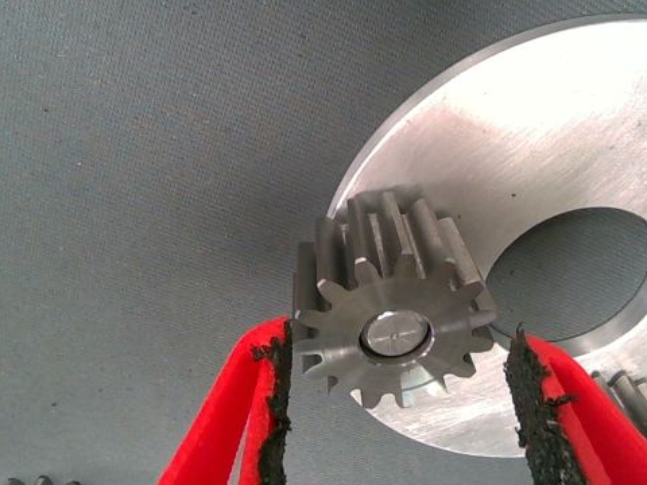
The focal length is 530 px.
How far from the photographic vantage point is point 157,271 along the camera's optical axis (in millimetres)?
139

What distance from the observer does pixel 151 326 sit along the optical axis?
0.486ft

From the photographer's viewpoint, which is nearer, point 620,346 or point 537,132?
point 537,132

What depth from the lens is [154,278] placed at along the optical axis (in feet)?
0.458

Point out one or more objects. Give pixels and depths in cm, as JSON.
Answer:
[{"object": "gear", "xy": [399, 346], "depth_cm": 10.4}]

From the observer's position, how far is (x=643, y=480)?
6.3cm

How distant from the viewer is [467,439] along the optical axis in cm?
17.3

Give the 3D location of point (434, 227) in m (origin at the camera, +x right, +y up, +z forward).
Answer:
(0.022, 0.003, 0.105)

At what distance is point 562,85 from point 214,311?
10.4 cm

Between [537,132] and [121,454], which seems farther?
[121,454]

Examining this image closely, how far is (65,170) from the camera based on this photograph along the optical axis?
123 millimetres

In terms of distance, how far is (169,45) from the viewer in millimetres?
109

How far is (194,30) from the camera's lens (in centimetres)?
10.8

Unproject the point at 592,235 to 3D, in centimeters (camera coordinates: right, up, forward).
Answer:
(7.3, 0.2, 13.8)

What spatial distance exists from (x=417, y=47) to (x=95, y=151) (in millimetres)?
76

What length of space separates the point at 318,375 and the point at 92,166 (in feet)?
0.230

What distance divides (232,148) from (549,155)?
0.239 feet

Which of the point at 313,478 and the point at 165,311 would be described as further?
the point at 313,478
